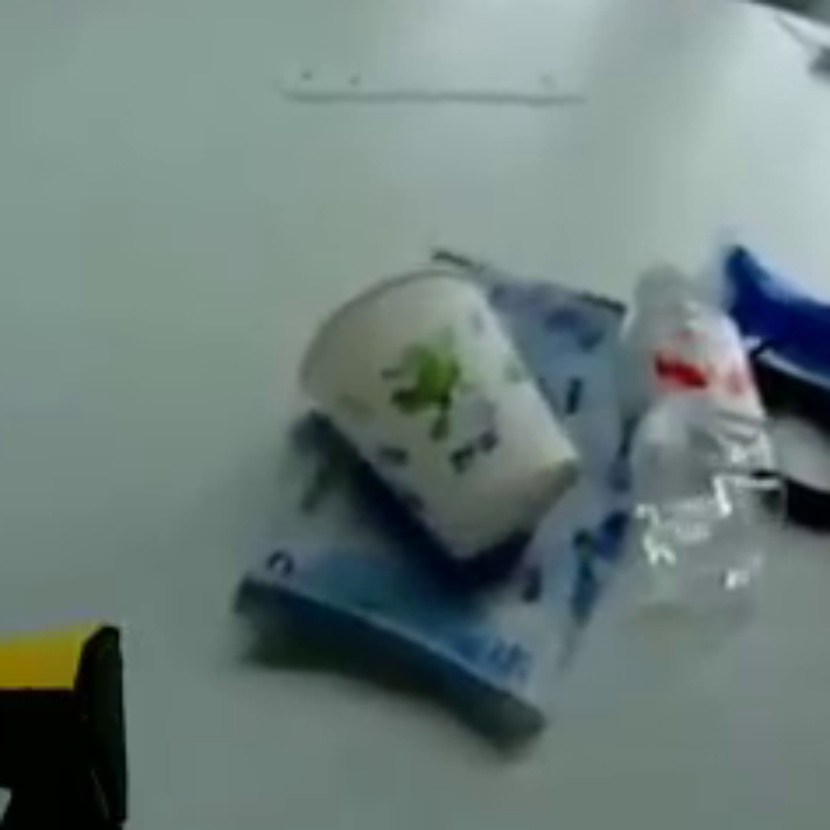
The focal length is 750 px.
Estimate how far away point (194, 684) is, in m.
0.19
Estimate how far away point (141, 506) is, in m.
0.23
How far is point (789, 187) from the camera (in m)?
0.67
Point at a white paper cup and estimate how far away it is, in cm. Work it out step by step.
Pixel: (418, 372)
Edges: (356, 298), (542, 512)
Span in the image = √((542 - 356)² + (512 - 298)²) = 284 px
Physical span ≈ 9.1 cm
Distance = focal length × physical span / span in the image = 750 × 9.1 / 284 = 24.0 cm
